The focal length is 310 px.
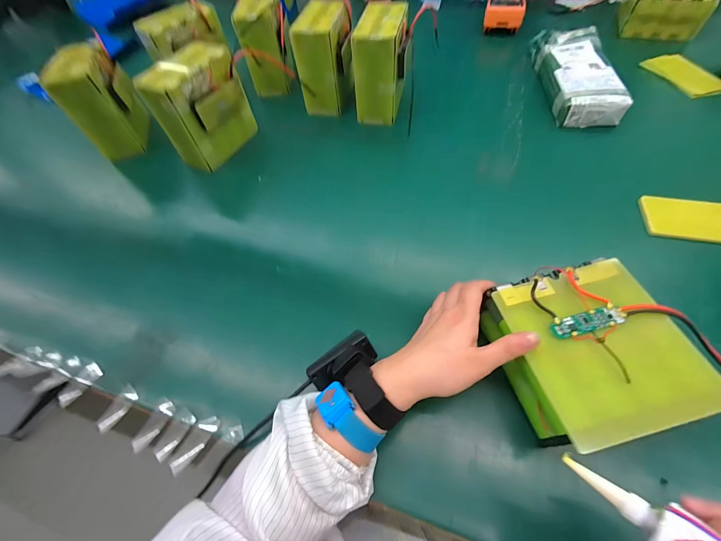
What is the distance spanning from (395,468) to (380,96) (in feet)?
1.844

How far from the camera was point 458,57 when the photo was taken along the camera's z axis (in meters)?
0.797

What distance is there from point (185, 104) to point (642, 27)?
95.5cm

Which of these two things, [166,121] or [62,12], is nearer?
[166,121]

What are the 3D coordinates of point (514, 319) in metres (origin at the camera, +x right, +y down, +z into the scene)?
(0.145, 0.046, 0.287)

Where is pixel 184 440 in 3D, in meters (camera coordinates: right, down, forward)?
(-0.182, 0.176, 0.317)

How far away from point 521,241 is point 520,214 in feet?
0.139

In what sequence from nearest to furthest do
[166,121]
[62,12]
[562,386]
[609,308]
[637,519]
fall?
1. [637,519]
2. [562,386]
3. [609,308]
4. [166,121]
5. [62,12]

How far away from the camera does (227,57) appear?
494 millimetres

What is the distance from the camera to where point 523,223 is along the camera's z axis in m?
0.451

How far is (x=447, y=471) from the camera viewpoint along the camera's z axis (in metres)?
0.284

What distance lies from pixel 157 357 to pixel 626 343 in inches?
19.06

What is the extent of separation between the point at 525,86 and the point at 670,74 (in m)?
0.261

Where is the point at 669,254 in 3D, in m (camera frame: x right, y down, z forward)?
(0.400, -0.021, 0.394)

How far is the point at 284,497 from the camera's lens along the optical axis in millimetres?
232

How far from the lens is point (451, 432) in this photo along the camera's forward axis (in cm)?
29.8

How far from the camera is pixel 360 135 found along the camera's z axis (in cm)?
58.9

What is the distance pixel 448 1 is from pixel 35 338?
122.4 cm

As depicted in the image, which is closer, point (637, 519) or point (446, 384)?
point (637, 519)

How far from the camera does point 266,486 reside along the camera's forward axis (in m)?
0.235

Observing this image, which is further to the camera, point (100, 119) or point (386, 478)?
point (100, 119)

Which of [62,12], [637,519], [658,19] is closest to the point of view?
[637,519]

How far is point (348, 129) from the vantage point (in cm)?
60.6
